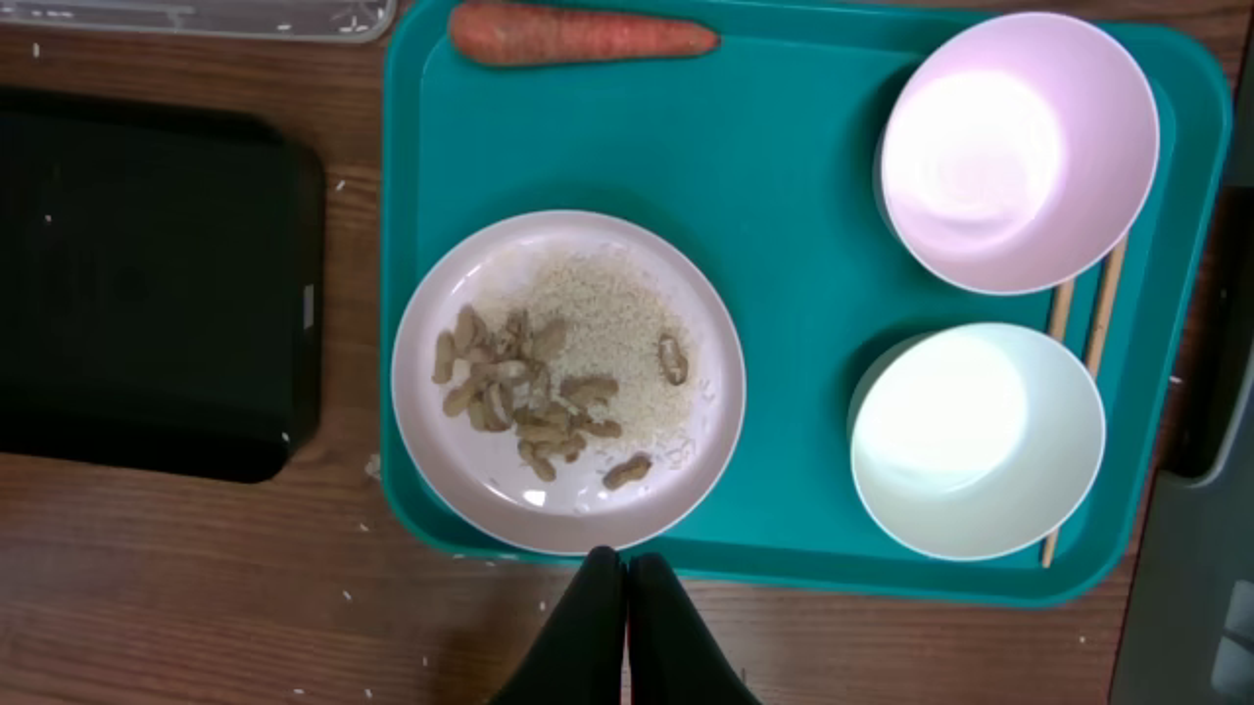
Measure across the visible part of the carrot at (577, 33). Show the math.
Actual span ≈ 12.4 cm
Edge pixels: (451, 33), (714, 33)
Apparent span = 714 − 451 = 263 px
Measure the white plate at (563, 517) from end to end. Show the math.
Actual span ≈ 18.7 cm
Edge pixels: (392, 382), (743, 382)
Apparent span = 743 − 392 = 351 px
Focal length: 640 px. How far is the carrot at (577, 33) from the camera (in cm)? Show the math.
Distance = focal length × actual span ÷ apparent span = 640 × 12.4 ÷ 263 = 30.2 cm
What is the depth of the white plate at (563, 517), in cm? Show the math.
Distance = focal length × actual span ÷ apparent span = 640 × 18.7 ÷ 351 = 34.1 cm
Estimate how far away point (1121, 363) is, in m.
0.339
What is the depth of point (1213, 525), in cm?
32.2
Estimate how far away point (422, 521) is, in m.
0.363
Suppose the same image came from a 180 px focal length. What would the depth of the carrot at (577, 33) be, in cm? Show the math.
Distance = focal length × actual span ÷ apparent span = 180 × 12.4 ÷ 263 = 8.5 cm
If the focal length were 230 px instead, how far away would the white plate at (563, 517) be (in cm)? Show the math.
Distance = focal length × actual span ÷ apparent span = 230 × 18.7 ÷ 351 = 12.3 cm
